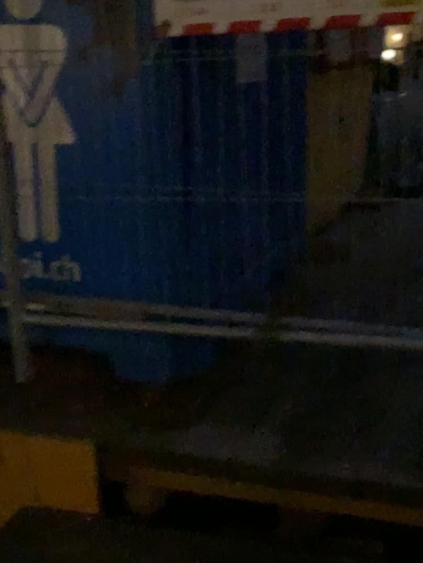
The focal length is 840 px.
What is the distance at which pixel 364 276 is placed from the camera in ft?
10.2

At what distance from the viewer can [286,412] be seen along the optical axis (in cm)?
211

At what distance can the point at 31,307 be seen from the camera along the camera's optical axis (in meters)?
2.08

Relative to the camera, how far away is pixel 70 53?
1.91 metres

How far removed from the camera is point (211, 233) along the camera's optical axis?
218cm

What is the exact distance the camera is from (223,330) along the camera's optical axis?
193 centimetres

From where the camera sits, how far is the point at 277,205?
2.86 meters

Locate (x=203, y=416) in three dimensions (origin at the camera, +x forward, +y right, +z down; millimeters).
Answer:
(2102, -19, 334)

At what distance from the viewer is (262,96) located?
2.63m

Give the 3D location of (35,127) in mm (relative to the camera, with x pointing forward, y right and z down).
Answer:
(1995, -421, -369)

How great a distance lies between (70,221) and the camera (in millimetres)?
2031

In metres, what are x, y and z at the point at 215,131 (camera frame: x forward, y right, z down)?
(2.13, 0.01, -0.39)
